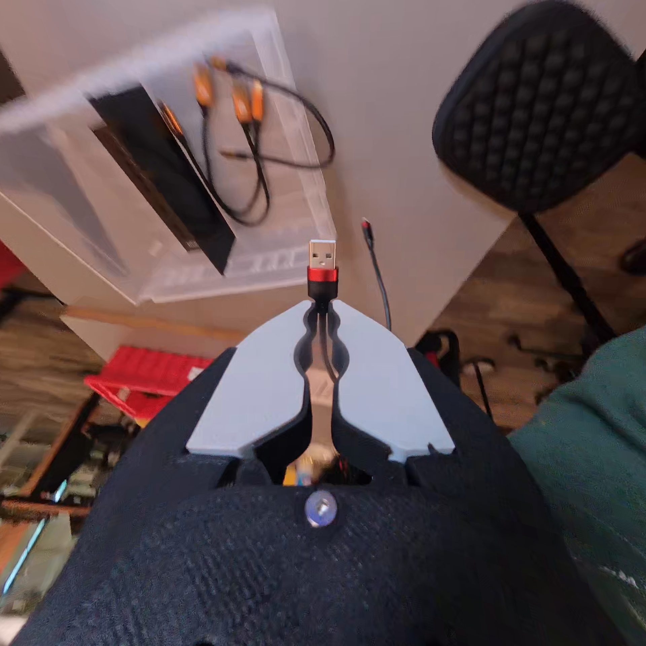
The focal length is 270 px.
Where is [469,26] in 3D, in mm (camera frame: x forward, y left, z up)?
(216, -117, 237)

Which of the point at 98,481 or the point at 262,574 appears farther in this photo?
the point at 98,481

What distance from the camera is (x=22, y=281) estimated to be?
1.748 meters

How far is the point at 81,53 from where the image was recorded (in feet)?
0.830

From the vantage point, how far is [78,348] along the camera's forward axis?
2.477 m

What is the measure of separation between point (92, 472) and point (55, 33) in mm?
6023

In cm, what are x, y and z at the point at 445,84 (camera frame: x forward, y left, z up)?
(24.5, -11.1, 21.6)

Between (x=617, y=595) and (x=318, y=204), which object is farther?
(x=318, y=204)

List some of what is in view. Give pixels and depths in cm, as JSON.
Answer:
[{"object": "red-collared metal USB plug", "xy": [322, 262], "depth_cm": 12.8}, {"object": "flat black box", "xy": [160, 175], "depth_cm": 27.5}, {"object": "white tabletop", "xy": [402, 115], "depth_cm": 26.7}]

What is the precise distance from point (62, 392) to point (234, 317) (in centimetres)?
448.2

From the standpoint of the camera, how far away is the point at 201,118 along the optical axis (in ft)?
0.931

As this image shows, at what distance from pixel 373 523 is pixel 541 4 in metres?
0.340

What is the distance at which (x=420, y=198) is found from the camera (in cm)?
32.9

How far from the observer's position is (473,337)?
69.49 inches

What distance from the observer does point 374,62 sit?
0.238 meters

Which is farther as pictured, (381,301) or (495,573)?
(381,301)

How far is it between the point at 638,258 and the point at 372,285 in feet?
4.692

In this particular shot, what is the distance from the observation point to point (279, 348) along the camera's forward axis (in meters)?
0.094
